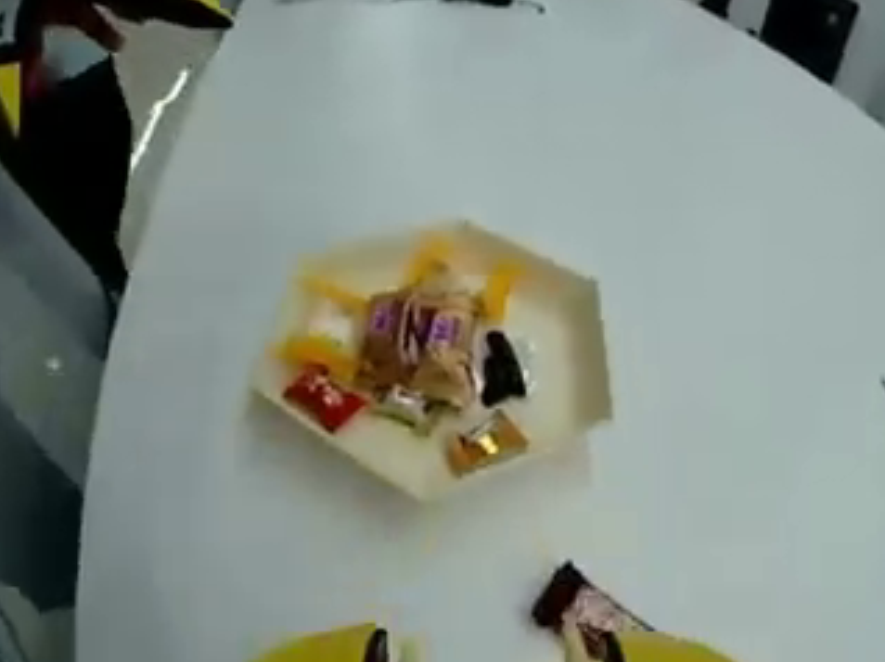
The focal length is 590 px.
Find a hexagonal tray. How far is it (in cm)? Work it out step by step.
Position in the image: (555, 307)
Endpoints: (292, 287), (588, 429)
Size in pixels = sqrt((588 - 292)**2 + (429 - 287)**2) = 328 px
Actual size ~ 20.5 cm
Distance = focal length * actual size / size in pixels = 590 * 20.5 / 328 = 36.9 cm
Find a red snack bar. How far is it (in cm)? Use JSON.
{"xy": [315, 393], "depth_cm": 31.6}
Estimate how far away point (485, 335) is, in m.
0.38
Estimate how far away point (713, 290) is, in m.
0.46
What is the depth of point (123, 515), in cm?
27.2
